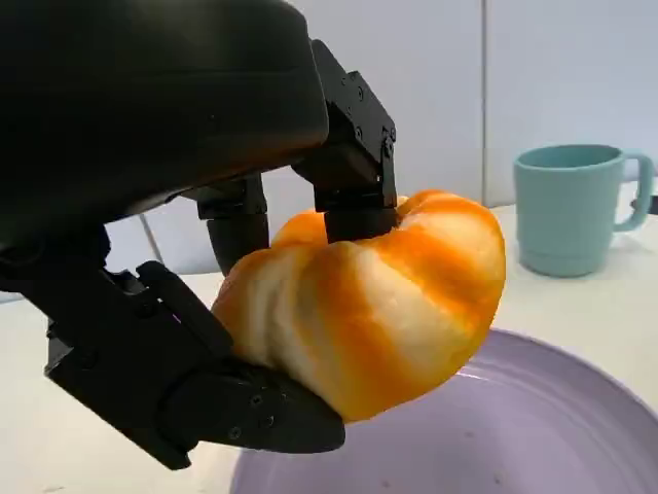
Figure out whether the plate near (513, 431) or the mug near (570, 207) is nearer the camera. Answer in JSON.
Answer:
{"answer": "plate"}
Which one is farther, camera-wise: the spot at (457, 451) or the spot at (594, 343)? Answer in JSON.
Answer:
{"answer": "spot at (594, 343)"}
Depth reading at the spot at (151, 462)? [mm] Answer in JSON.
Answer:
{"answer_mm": 248}
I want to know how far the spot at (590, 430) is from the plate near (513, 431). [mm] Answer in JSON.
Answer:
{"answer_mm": 37}
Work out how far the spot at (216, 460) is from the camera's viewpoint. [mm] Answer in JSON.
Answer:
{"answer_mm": 242}
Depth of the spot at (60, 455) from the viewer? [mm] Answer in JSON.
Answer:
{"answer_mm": 264}
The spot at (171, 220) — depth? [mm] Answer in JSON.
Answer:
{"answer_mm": 487}
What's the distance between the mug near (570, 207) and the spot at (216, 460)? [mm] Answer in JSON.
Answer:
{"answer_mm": 315}
